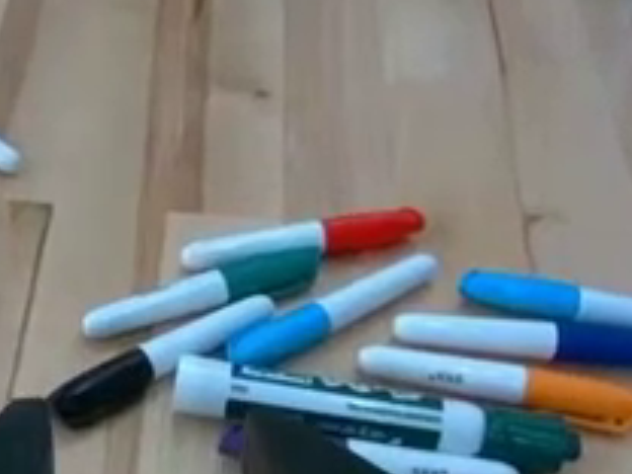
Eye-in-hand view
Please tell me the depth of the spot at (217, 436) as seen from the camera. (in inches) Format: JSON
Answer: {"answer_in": 12.3}
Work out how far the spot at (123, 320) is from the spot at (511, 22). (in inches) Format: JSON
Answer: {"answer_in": 9.9}
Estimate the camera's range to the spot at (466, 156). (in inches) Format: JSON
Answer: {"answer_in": 16.5}
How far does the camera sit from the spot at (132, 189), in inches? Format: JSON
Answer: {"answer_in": 15.0}
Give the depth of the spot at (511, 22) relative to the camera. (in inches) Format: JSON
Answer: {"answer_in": 19.1}
